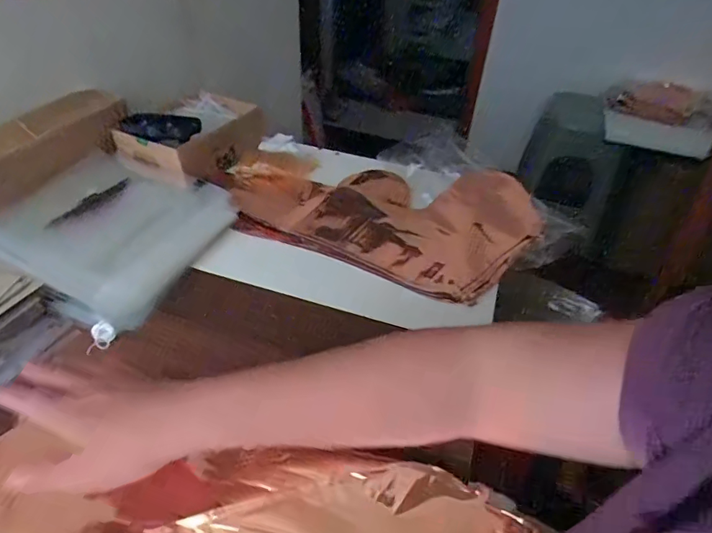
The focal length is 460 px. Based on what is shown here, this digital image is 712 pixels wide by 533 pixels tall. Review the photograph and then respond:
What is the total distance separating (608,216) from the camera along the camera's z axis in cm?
57.1

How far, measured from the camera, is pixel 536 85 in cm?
47.9

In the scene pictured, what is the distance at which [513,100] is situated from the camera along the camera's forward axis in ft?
1.685

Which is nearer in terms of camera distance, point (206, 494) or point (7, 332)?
point (206, 494)

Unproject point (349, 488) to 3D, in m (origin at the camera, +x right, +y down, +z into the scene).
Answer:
(-0.005, 0.171, 0.355)

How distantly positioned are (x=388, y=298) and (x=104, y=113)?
454 mm

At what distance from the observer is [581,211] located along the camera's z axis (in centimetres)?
60.8

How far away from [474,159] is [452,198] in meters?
0.093

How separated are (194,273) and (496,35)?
0.391 meters

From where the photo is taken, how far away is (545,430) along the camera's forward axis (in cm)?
30.6

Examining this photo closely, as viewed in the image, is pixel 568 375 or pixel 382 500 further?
pixel 382 500

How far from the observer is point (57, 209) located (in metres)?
0.545

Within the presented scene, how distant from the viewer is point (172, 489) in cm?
35.2

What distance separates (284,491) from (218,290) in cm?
23.7

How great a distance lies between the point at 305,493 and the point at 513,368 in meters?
0.183

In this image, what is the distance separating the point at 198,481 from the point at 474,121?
505 millimetres

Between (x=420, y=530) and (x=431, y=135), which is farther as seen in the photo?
(x=431, y=135)

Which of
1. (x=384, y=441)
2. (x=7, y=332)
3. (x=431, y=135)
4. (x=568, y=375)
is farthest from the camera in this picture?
(x=431, y=135)

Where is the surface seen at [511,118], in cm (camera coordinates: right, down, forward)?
(19.2, -18.3, 56.8)

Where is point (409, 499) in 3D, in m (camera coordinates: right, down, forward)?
(0.041, 0.178, 0.353)

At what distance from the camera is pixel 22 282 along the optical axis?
0.454m

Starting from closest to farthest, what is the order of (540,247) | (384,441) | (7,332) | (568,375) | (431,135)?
(568,375)
(384,441)
(7,332)
(540,247)
(431,135)

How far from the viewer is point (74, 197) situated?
1.824 feet
